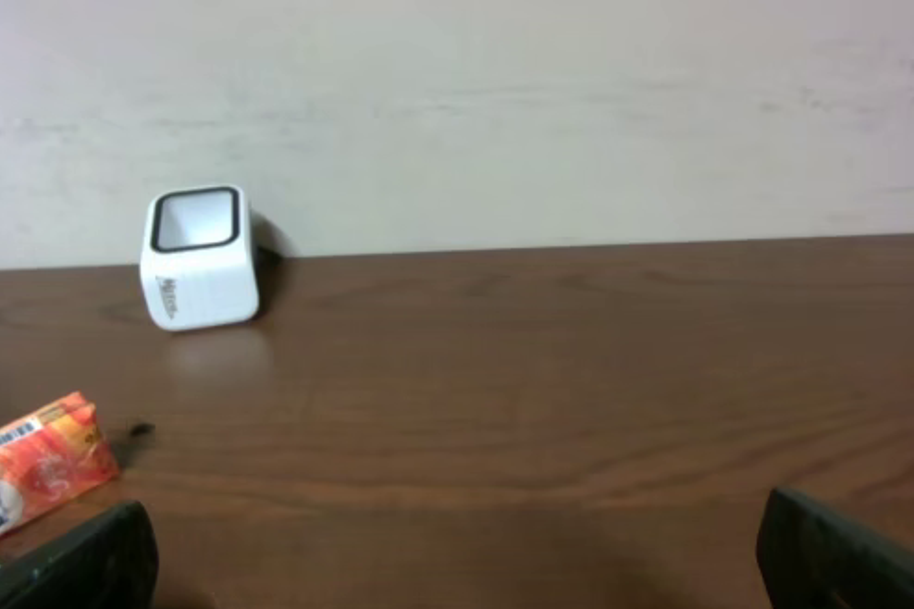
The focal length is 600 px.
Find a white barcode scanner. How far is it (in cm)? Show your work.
Pixel: (198, 241)
Endpoints: (140, 265), (254, 250)
Apparent size = √((254 − 140)² + (265 − 250)²) = 115 px
True size ≈ 8.7 cm
Depth = focal length × true size ÷ apparent size = 600 × 8.7 ÷ 115 = 45.4 cm
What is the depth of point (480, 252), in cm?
59.7
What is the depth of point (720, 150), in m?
0.54
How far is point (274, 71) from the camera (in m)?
0.52
